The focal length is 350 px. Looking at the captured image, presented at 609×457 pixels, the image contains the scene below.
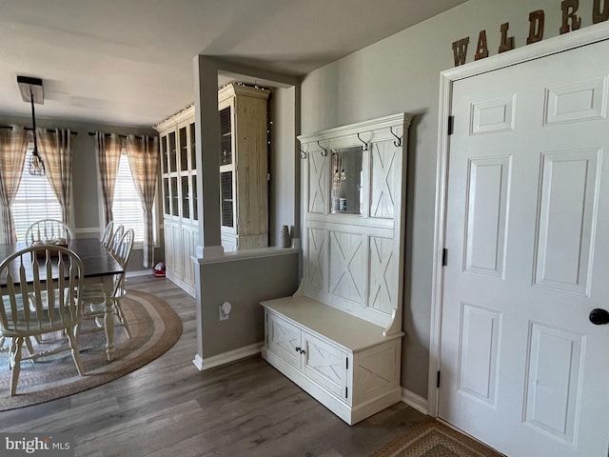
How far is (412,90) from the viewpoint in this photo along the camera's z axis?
227cm

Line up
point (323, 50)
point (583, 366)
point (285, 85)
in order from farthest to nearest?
point (285, 85) > point (323, 50) > point (583, 366)

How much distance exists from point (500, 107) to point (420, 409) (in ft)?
6.28

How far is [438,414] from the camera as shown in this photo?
2.23 metres

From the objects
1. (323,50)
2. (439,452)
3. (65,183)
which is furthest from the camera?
(65,183)

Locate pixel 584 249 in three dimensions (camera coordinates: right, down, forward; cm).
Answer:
(128, 10, 160)

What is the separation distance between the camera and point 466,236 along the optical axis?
2.05 meters

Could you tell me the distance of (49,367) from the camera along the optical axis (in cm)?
288

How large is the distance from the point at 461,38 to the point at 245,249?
8.05ft

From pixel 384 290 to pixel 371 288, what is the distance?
13 cm

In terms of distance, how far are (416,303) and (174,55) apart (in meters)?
2.54

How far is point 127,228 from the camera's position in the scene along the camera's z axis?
5773 mm

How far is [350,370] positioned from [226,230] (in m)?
2.12

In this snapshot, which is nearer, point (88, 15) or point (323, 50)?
point (88, 15)

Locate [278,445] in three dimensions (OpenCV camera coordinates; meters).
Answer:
(-0.15, 1.23, 2.00)

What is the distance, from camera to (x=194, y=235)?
15.0 feet

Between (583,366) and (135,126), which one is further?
(135,126)

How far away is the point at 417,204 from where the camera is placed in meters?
2.29

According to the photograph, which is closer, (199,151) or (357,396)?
(357,396)

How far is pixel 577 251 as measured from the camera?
162 cm

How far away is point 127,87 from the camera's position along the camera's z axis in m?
3.51

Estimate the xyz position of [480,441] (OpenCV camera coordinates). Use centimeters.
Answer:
(101, 122, 202)

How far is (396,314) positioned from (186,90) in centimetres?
303
